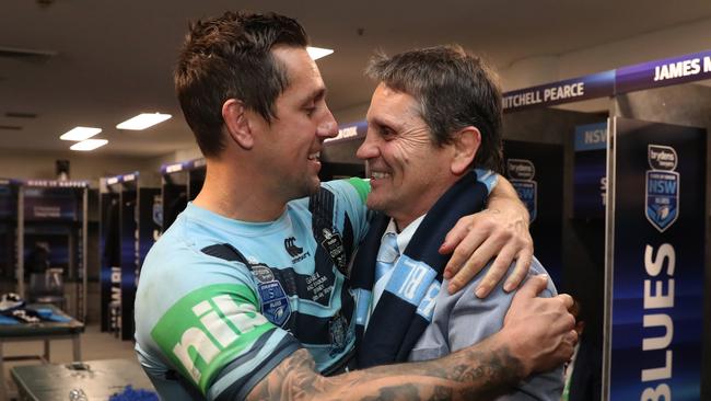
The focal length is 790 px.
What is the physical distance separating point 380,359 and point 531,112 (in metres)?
2.74

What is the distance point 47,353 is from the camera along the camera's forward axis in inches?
302

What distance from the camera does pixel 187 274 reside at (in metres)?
1.22

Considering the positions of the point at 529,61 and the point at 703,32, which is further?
the point at 529,61

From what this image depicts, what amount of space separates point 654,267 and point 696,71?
0.82 m

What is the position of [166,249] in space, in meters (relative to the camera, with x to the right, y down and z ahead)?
(-0.31, 0.08, 1.30)

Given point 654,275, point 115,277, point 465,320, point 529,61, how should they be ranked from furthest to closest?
point 115,277 → point 529,61 → point 654,275 → point 465,320

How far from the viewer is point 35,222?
1303cm

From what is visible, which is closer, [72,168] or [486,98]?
[486,98]

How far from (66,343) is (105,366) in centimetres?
605

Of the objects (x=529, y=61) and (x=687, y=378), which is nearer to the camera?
(x=687, y=378)

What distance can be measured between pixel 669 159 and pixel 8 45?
16.9ft

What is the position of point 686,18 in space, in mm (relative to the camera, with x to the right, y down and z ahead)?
(2224, -1224, 5289)

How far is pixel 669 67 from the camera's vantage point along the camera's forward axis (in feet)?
8.81

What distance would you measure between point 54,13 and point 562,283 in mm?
3682

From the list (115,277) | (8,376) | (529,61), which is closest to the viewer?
(529,61)

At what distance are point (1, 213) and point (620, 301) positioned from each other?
39.2ft

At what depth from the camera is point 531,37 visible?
232 inches

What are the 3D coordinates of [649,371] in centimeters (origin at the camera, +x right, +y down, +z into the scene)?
(113, 66, 304)

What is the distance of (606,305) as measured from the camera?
293cm

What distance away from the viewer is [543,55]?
653cm

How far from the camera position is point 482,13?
5.21 metres

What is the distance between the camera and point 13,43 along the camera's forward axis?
6117mm
